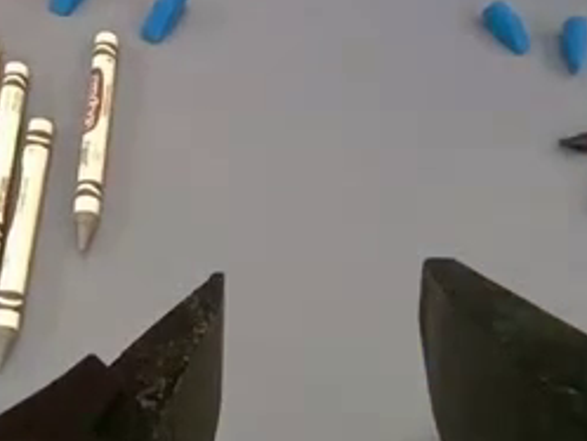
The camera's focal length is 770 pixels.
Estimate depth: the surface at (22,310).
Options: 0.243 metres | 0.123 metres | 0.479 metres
0.243 metres
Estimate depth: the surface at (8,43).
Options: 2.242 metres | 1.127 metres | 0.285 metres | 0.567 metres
0.285 metres
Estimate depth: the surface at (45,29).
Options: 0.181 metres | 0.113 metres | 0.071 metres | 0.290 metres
0.290 metres
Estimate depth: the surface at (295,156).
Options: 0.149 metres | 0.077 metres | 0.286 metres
0.286 metres
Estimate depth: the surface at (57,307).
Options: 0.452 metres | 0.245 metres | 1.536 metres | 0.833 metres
0.245 metres
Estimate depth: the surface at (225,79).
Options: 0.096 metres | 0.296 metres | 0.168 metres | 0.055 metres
0.296 metres
